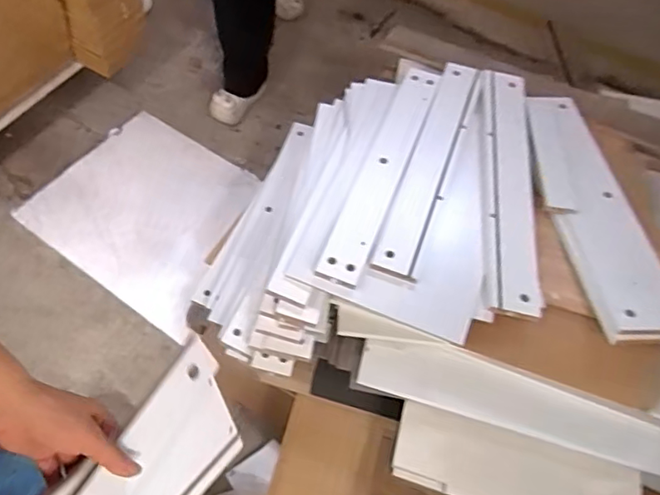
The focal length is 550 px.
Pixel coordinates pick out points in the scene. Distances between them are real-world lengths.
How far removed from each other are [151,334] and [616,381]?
100.9 centimetres

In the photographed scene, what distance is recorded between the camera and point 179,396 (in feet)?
1.73

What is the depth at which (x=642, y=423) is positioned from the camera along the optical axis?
95.3cm

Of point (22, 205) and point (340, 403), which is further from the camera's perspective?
point (22, 205)

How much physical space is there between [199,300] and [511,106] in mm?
749

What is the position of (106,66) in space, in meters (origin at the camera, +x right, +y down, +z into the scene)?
(-0.722, -0.580, 1.706)

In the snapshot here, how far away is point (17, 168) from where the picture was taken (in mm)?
1621

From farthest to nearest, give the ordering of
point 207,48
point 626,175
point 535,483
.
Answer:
point 207,48
point 626,175
point 535,483

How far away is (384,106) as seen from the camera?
3.907 ft

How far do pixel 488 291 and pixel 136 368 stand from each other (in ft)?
2.76

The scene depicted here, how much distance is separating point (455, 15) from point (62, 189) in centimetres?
172.2

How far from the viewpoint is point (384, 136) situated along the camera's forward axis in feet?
3.69

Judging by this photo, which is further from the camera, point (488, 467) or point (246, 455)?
point (246, 455)

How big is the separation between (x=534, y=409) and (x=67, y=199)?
1.34 metres

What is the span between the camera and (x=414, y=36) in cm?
145.2

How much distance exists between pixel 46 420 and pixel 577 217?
0.92 meters

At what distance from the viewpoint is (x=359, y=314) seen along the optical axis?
0.96 meters

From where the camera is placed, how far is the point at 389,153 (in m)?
1.10

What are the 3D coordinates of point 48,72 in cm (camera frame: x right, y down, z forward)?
(-87.1, -54.2, 161.8)

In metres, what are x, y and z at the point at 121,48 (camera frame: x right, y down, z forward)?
(-0.664, -0.632, 1.698)

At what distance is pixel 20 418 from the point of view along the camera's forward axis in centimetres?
38.4

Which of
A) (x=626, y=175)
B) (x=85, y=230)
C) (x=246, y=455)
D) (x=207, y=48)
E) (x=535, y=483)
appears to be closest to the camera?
(x=535, y=483)
